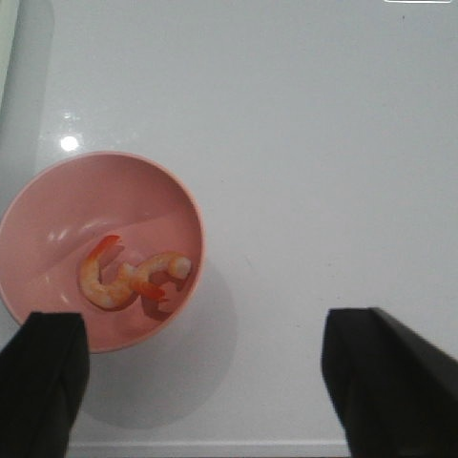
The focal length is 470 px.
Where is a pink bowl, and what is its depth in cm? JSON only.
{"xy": [97, 195], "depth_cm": 35.0}
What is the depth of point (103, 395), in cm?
32.7
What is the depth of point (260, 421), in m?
0.320
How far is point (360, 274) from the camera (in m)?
0.358
